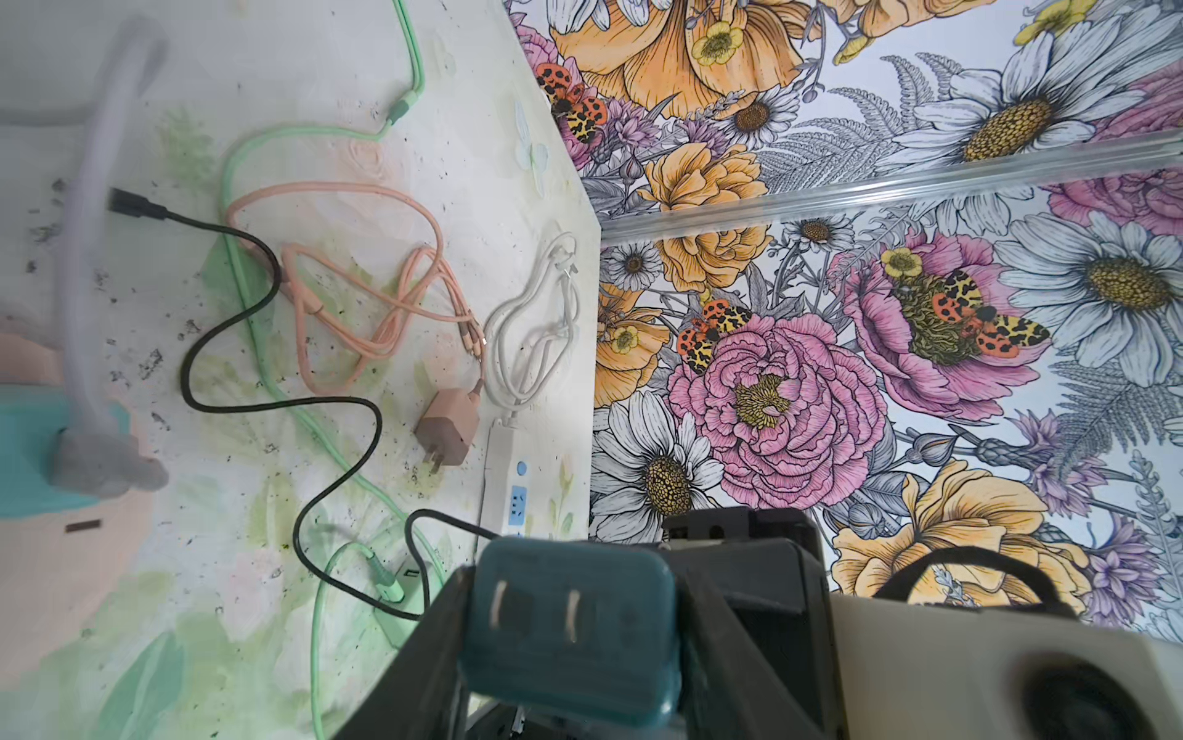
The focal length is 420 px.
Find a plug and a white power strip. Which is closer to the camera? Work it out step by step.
Plug: at (445, 430), depth ≈ 32.1 cm
White power strip: at (507, 453), depth ≈ 41.2 cm
Compare the depths: 32.1 < 41.2
Closer to the camera: plug
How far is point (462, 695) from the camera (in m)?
0.082
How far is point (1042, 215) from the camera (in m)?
0.699
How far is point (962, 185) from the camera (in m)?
0.745
